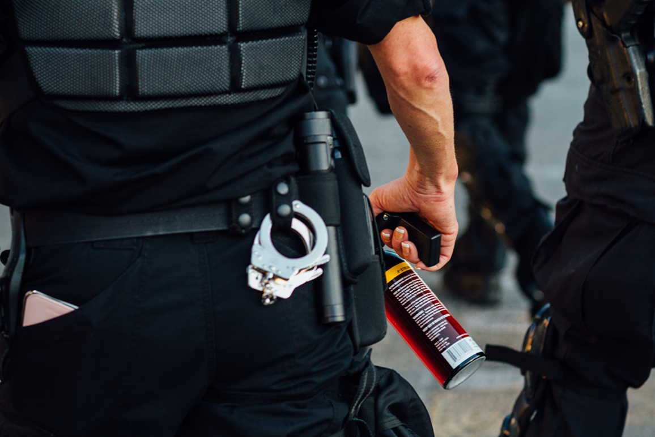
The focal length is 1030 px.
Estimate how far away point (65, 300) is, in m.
1.09
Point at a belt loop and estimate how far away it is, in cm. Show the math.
Position in the image: (283, 202)
Edges: (279, 230), (286, 177)
Size in the image = √((286 - 279)² + (230 - 177)²) = 53 px
Physical size ≈ 5.9 cm
Distance from the camera = focal length × physical size / size in the image = 1030 × 5.9 / 53 = 114.7 cm
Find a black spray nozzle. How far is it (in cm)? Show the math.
Position in the image: (415, 234)
Edges: (383, 212), (439, 252)
Size in the image = √((439 - 383)² + (252 - 212)²) = 69 px
Physical size ≈ 9.0 cm
Distance from the camera = focal length × physical size / size in the image = 1030 × 9.0 / 69 = 134.3 cm
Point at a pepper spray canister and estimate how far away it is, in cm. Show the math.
Position in the image: (429, 325)
Edges: (385, 252), (466, 378)
Size in the image = √((466 - 385)² + (378 - 252)²) = 150 px
Physical size ≈ 19.6 cm
Distance from the camera = focal length × physical size / size in the image = 1030 × 19.6 / 150 = 134.6 cm
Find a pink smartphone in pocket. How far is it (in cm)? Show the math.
Position in the image: (42, 307)
Edges: (23, 309), (76, 306)
Size in the image = √((76 - 23)² + (309 - 306)²) = 53 px
Physical size ≈ 5.6 cm
Distance from the camera = focal length × physical size / size in the image = 1030 × 5.6 / 53 = 108.8 cm
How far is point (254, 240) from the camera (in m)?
1.13
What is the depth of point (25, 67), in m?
1.08
